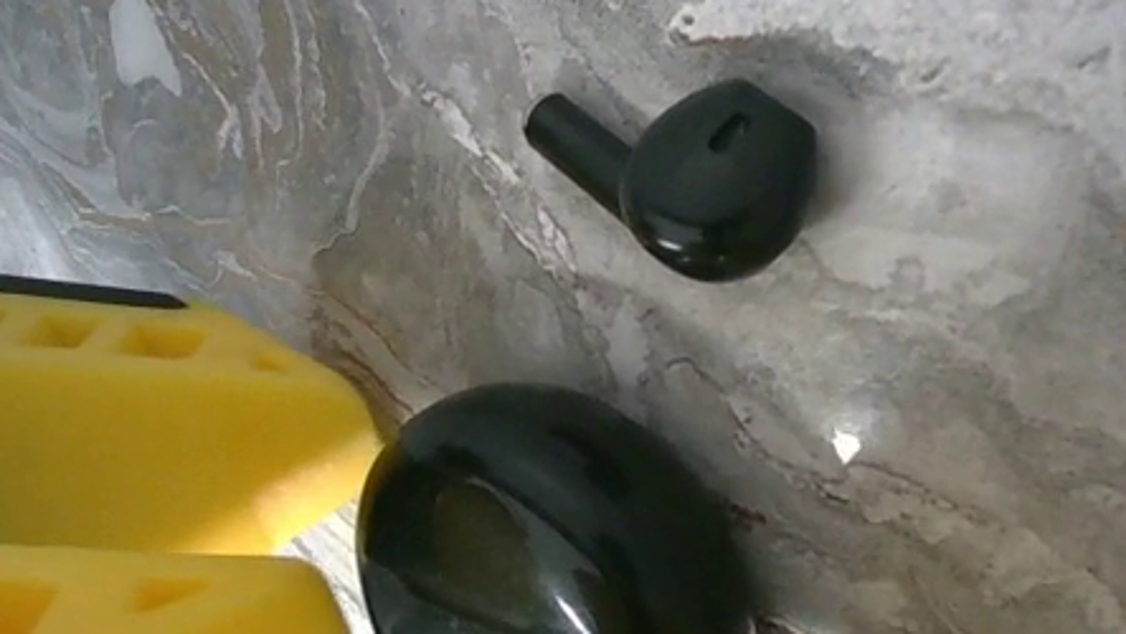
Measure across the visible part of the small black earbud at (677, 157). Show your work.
True size ≈ 1.5 cm
Edge pixels: (622, 219), (746, 82)
Size in the image = √((746 − 622)² + (219 − 82)²) = 185 px
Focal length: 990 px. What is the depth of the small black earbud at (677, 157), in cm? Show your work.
Distance from the camera = focal length × true size / size in the image = 990 × 1.5 / 185 = 8.0 cm
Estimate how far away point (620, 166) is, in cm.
9.1
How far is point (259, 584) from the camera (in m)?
0.09
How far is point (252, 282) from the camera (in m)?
0.15
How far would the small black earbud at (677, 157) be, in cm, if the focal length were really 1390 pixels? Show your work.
Distance from the camera = focal length × true size / size in the image = 1390 × 1.5 / 185 = 11.3 cm
